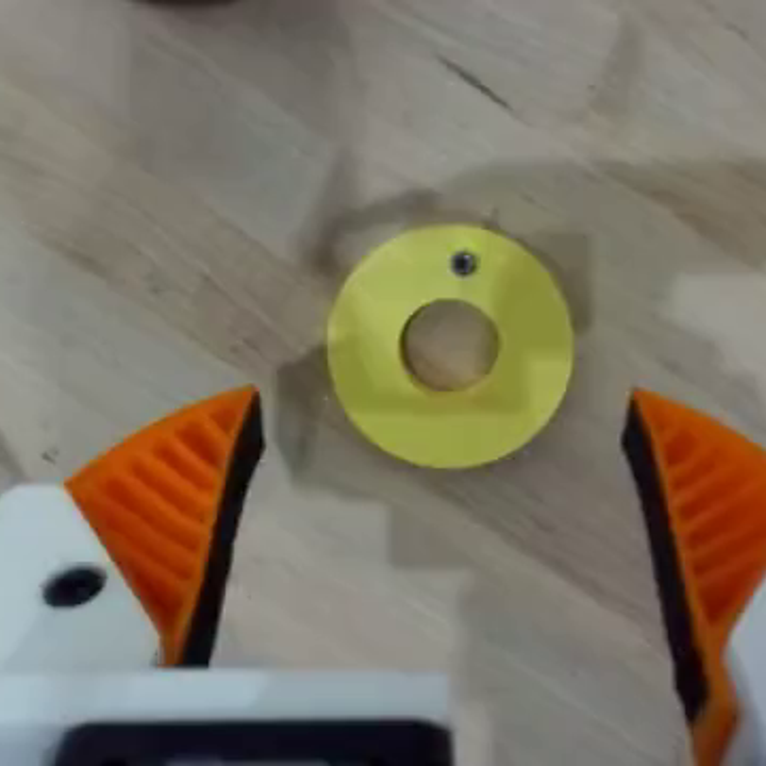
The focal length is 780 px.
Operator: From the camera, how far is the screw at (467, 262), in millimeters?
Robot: about 276 millimeters
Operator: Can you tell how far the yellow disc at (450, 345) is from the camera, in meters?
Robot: about 0.296 meters
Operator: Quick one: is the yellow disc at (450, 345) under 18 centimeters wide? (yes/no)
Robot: yes
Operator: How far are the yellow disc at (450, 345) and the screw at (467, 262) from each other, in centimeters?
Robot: about 3.5 centimeters
